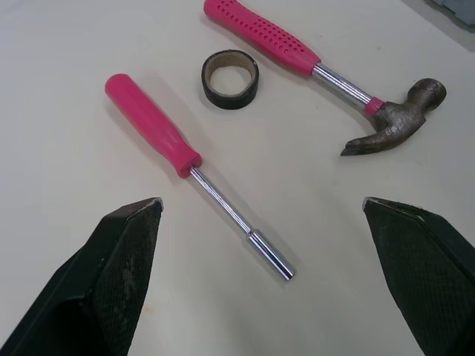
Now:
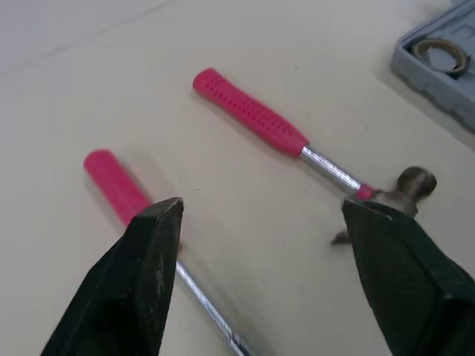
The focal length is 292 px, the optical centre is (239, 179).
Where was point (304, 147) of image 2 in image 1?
[315, 66]
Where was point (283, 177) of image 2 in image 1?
[295, 95]
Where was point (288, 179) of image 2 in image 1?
[300, 97]
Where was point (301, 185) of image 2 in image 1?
[313, 102]
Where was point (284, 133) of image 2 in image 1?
[296, 50]
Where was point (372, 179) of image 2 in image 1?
[383, 94]
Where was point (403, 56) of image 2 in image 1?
out of view
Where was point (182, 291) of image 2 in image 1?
[204, 199]
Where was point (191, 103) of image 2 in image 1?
[201, 27]
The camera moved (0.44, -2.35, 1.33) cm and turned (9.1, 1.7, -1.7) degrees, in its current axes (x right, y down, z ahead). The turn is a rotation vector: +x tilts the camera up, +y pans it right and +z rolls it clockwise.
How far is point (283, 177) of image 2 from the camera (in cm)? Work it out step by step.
Same point in image 1: (295, 95)
Lens distortion: small
With the camera's turn undone = (295, 95) rotated by (-9.1, -1.7, 1.7) degrees = (286, 145)
Disparity in y = 145 - 177 = -32 px
Pixels from centre = 145 - 179 = -34 px
Depth = (focal length * move down - pixels from centre * move ahead) / disparity = (292 * (-2.35) - (-34) * 1.33) / (-32) = (-686.2 - (-45.22)) / (-32) = -640.98 / (-32) = 20.0 cm
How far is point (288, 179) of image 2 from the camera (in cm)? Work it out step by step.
Same point in image 1: (300, 97)
Lens distortion: small
With the camera's turn undone = (300, 97) rotated by (-9.1, -1.7, 1.7) degrees = (291, 147)
Disparity in y = 147 - 179 = -32 px
Pixels from centre = 147 - 179 = -32 px
Depth = (focal length * move down - pixels from centre * move ahead) / disparity = (292 * (-2.35) - (-32) * 1.33) / (-32) = (-686.2 - (-42.56)) / (-32) = -643.64 / (-32) = 20.1 cm
